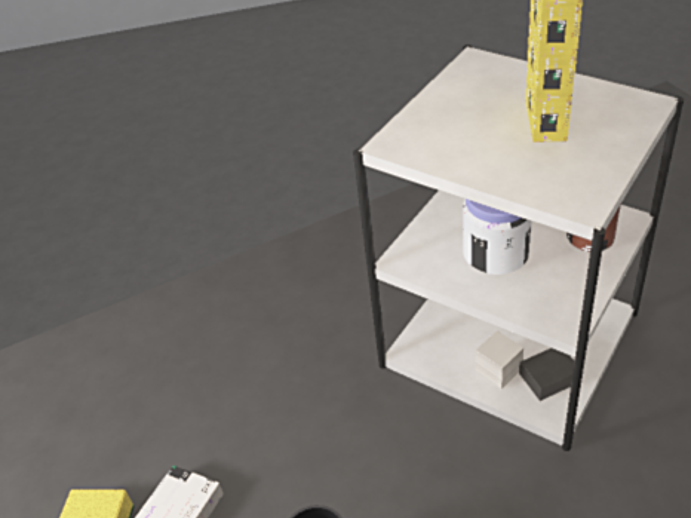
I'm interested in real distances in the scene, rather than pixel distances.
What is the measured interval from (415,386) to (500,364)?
0.131 meters

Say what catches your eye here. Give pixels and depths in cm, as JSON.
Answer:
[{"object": "cube", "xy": [498, 359], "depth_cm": 103.0}, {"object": "box", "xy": [177, 509], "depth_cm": 97.1}, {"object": "jar", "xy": [494, 238], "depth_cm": 90.9}]

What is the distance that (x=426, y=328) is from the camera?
1.144m

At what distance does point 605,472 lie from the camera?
96.1 centimetres

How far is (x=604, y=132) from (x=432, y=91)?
0.708ft

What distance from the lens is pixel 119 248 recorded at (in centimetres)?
281.9

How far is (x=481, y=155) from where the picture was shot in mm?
839

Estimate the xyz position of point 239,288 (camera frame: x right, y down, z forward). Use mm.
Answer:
(-166, 47, 1270)

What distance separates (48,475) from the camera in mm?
1061

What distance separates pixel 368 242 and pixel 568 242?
0.261 metres

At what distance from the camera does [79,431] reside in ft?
3.629

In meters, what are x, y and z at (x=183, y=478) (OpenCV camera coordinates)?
(-0.198, 0.271, 1.001)

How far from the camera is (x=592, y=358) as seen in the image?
107.0cm

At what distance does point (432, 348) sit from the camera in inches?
43.99
